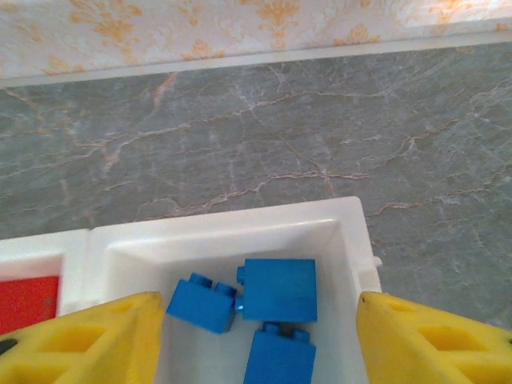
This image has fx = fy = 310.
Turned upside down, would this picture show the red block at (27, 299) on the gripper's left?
no

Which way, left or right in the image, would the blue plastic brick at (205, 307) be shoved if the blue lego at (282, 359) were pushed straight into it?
left

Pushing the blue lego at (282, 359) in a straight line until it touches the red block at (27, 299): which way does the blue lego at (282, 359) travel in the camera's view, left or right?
left

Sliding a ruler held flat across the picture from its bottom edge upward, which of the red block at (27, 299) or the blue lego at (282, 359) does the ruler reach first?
the blue lego

